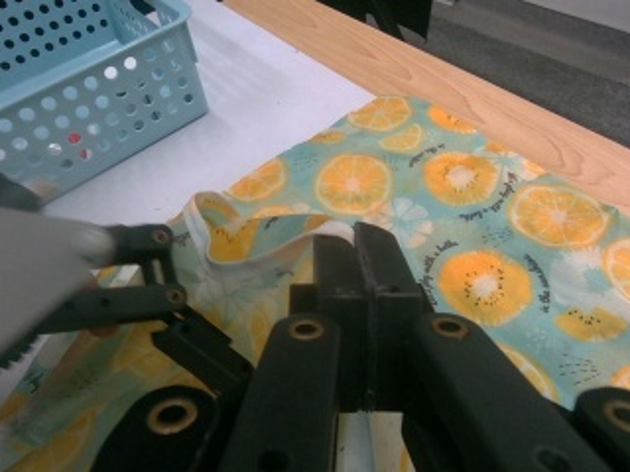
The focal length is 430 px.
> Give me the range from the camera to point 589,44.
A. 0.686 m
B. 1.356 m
B
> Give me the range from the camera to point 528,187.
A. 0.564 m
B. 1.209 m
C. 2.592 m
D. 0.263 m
D
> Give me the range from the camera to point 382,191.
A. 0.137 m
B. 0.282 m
B
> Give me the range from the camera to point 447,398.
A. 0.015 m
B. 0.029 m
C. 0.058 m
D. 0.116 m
C
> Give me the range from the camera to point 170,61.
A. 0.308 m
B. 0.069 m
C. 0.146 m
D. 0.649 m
A
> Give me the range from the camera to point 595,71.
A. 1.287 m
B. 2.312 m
A
